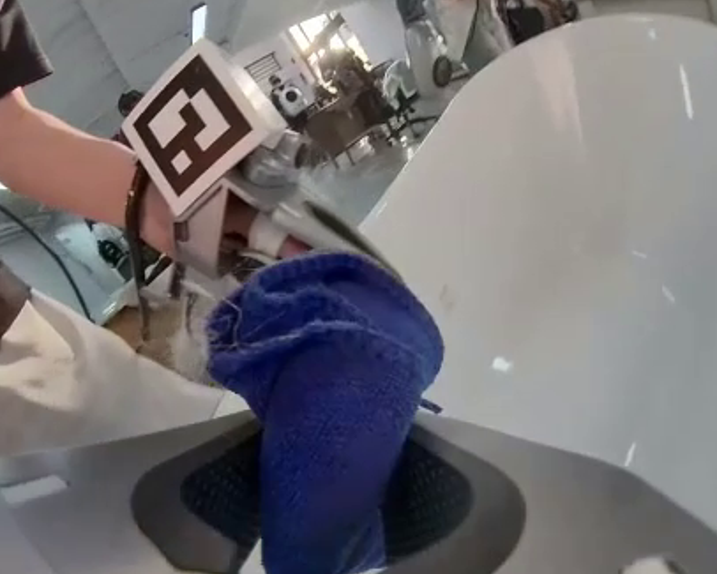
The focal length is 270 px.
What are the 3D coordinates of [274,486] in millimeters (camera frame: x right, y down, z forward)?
(-23, 58, 65)

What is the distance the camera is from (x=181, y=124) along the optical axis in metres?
0.102

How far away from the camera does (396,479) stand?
0.241ft

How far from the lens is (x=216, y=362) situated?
0.070m

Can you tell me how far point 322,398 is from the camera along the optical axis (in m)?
0.066

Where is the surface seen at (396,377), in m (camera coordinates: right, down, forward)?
(0.011, 0.025, 0.073)

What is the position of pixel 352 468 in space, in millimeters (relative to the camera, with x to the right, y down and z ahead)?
(-1, 49, 64)

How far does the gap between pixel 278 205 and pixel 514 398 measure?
2.132 feet

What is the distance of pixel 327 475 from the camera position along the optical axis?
0.207ft

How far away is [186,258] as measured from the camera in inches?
5.29

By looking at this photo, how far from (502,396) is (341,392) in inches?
25.65

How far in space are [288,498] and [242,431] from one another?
2.4cm

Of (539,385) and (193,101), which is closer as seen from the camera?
(193,101)

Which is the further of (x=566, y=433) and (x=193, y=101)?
(x=566, y=433)

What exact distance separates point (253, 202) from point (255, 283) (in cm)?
6.3

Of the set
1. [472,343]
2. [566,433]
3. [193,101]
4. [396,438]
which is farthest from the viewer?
[472,343]

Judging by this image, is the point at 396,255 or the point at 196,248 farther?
the point at 396,255

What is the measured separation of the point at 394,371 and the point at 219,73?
146mm

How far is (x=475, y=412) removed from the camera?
58.0cm

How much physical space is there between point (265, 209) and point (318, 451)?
4.35 inches

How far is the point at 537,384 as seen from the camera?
53.4 cm

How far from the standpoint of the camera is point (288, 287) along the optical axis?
0.268 ft

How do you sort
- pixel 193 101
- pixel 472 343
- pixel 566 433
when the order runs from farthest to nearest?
pixel 472 343
pixel 566 433
pixel 193 101
